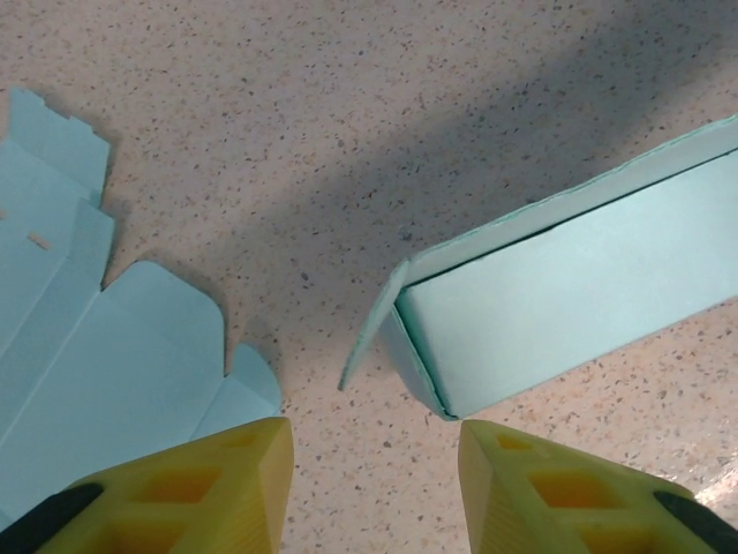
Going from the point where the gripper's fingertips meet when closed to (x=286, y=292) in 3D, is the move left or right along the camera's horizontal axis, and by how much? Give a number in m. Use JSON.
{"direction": "left", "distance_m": 0.050}

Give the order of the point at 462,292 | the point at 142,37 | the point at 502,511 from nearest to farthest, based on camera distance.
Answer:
the point at 502,511
the point at 462,292
the point at 142,37

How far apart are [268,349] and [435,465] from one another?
4.45 inches

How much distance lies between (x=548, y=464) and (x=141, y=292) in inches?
10.40

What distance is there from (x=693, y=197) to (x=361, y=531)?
214 millimetres

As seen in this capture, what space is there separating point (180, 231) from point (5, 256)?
0.422 ft

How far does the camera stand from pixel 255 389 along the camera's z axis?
25.5 cm

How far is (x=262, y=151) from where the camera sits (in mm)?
286

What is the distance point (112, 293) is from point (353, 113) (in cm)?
18.9

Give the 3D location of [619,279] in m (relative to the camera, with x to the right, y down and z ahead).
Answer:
(0.070, 0.001, 0.125)

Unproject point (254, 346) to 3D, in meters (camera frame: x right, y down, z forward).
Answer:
(-0.067, 0.041, 0.264)

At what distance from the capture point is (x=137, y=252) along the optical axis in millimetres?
290

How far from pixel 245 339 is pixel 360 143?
137 millimetres

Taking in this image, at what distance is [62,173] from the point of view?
0.993ft

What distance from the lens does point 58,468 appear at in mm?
267

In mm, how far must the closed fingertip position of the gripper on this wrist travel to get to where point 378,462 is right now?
161

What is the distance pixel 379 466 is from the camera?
0.787 ft

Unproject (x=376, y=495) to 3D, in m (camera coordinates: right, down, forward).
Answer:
(0.004, 0.117, 0.238)

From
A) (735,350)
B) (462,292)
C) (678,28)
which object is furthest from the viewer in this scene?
(678,28)

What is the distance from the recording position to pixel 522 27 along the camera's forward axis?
0.889 ft

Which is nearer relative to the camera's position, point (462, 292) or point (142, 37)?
point (462, 292)

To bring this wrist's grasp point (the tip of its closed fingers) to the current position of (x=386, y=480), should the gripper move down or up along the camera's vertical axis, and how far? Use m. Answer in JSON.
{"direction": "down", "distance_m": 0.075}

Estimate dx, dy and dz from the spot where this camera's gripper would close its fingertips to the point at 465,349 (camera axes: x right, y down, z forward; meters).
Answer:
(0.026, -0.014, 0.032)

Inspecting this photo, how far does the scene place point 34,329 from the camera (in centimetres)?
28.6

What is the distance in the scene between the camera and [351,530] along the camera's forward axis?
0.777 ft

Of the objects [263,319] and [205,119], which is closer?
[263,319]

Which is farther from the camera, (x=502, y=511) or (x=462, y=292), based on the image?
(x=462, y=292)
